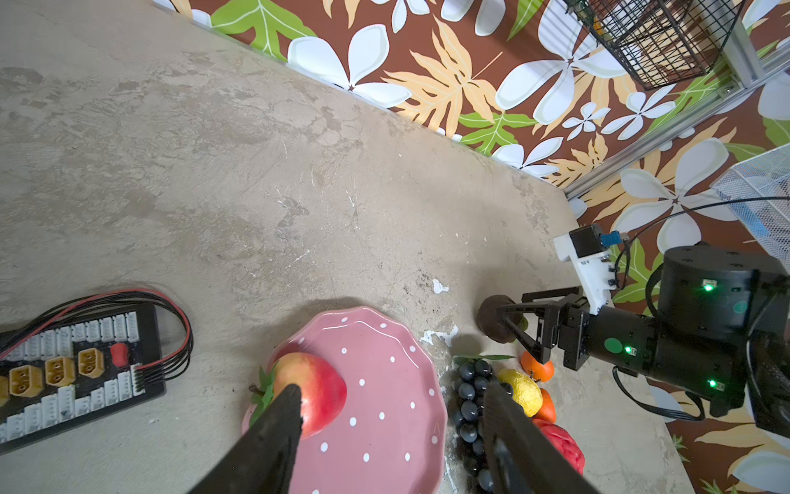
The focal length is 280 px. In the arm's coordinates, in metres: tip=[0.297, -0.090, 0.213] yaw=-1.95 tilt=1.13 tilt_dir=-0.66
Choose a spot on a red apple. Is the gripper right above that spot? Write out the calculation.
Red apple: at (303, 369)
Going straight down, the gripper lands at: (276, 424)
Offset right in the image ≈ 0.001 m
Offset up in the image ≈ 0.032 m
Image right, in the arm's axes = (cos(yaw), sin(yaw)) = (cos(-1.95), sin(-1.95)) = (-0.370, -0.929)
Image up, in the arm's axes = (-sin(yaw), cos(yaw)) = (0.929, -0.370)
Move = offset right · image right + offset up · image up = 0.001 · (-0.370, -0.929) + 0.032 · (0.929, -0.370) = (0.029, -0.013) m
Target = tip + move = (0.297, -0.090) + (0.029, -0.013) = (0.326, -0.103) m
Distance to move = √(0.029² + (-0.013)²) = 0.032 m
Lined up (within 0.02 m)? 0.032 ≥ 0.02, so no
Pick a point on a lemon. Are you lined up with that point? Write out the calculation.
Lemon: at (528, 397)
Going straight down, the gripper lands at: (276, 424)
Offset right in the image ≈ 0.277 m
Offset up in the image ≈ 0.030 m
Image right, in the arm's axes = (cos(yaw), sin(yaw)) = (cos(-1.95), sin(-1.95)) = (-0.370, -0.929)
Image up, in the arm's axes = (-sin(yaw), cos(yaw)) = (0.929, -0.370)
Move = offset right · image right + offset up · image up = 0.277 · (-0.370, -0.929) + 0.030 · (0.929, -0.370) = (-0.075, -0.268) m
Target = tip + move = (0.297, -0.090) + (-0.075, -0.268) = (0.222, -0.358) m
Distance to move = √((-0.075)² + (-0.268)²) = 0.278 m
Lined up (within 0.02 m)? 0.278 ≥ 0.02, so no
